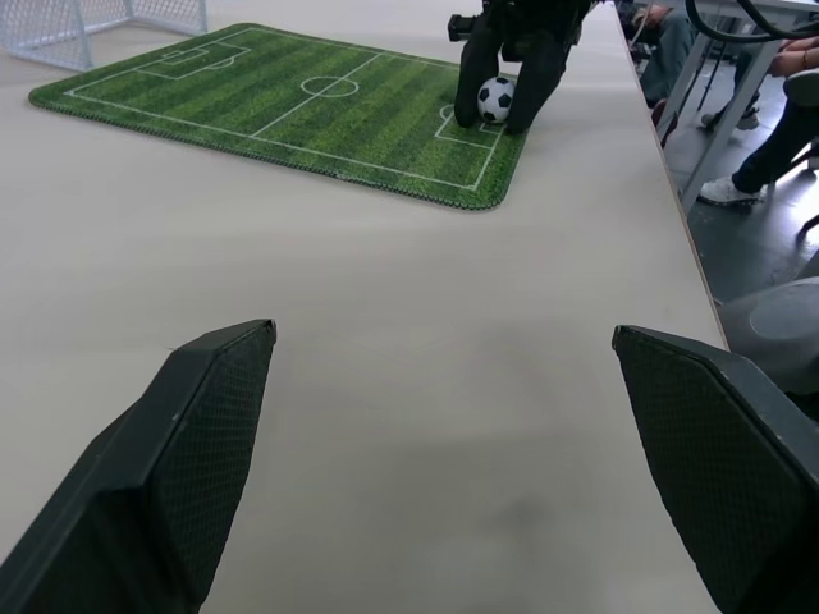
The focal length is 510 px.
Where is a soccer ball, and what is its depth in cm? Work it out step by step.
Pixel: (495, 95)
Opposite edges: (489, 122), (500, 76)
Size in the image = √((500 - 489)² + (122 - 76)²) = 47 px
Real size ≈ 2.3 cm
Depth = focal length · real size / size in the image = 510 · 2.3 / 47 = 25.0 cm
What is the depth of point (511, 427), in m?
0.12
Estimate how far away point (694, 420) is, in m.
0.07
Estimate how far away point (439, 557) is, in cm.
9.7
